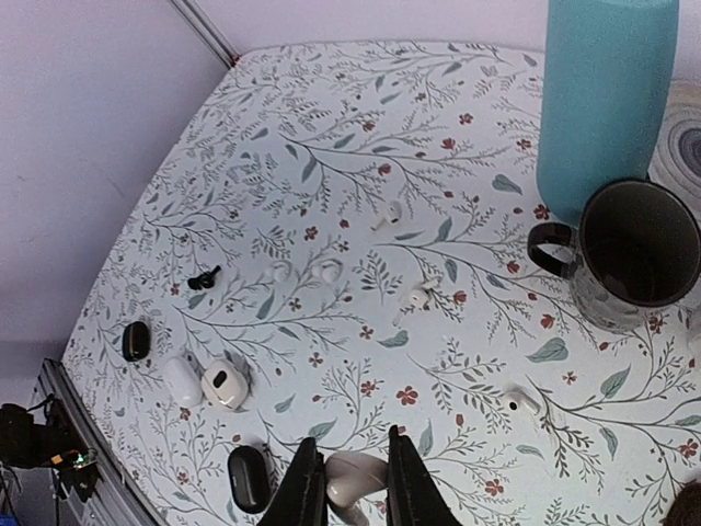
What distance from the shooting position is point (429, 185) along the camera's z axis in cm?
36.4

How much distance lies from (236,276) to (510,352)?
30.3 centimetres

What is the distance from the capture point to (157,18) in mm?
542

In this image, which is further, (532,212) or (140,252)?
(140,252)

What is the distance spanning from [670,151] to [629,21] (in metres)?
0.230

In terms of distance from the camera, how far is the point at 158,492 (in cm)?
34.2

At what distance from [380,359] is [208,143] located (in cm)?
45.5

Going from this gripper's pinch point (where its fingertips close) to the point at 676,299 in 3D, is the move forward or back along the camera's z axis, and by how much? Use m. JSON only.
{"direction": "forward", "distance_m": 0.070}

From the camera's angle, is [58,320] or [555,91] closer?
[555,91]

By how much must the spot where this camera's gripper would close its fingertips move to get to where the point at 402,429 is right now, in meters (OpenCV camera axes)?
(0.040, 0.085, 0.188)

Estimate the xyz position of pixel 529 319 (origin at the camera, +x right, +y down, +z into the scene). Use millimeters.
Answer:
(144, 48, 277)

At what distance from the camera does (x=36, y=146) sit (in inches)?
17.86

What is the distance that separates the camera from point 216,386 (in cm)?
34.0

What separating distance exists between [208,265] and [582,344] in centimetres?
41.3

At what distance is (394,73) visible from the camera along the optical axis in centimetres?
45.4

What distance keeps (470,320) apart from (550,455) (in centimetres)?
12.9

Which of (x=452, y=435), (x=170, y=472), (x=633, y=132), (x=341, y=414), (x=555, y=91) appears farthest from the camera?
(x=170, y=472)

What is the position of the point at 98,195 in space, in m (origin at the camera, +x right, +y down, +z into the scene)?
(-0.475, -0.121, 0.581)

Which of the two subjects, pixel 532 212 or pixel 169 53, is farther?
pixel 169 53

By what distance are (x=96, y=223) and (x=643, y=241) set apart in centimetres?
79.8

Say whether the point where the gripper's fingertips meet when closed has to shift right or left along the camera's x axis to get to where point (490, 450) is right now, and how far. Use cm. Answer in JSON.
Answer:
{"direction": "right", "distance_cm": 10.4}

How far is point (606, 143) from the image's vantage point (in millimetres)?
184

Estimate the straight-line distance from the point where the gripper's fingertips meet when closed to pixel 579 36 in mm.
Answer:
205

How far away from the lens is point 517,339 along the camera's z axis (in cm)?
27.5

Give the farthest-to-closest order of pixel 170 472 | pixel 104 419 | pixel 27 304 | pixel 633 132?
pixel 27 304 → pixel 104 419 → pixel 170 472 → pixel 633 132

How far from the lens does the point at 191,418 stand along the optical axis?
366 mm

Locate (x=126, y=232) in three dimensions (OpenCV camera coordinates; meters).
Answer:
(-0.390, -0.048, 0.565)
